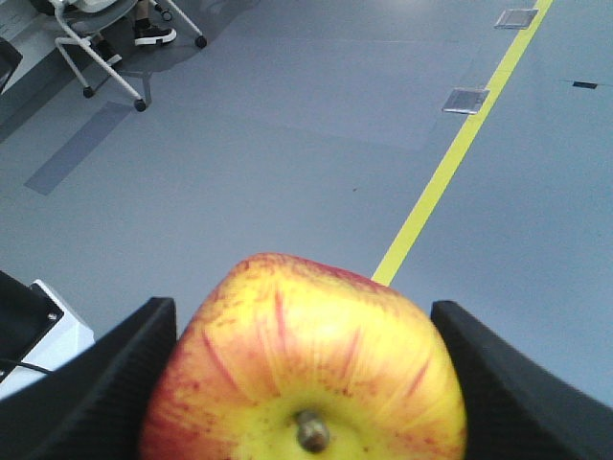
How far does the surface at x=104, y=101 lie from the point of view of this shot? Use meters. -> About 2.645m
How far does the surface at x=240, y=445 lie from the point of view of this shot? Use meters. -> About 0.090m
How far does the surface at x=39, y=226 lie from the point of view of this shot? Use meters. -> About 2.093m
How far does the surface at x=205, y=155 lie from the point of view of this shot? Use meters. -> About 1.984m
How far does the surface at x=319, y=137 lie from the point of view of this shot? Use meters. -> About 1.797m
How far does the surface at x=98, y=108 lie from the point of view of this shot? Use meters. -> About 2.614m
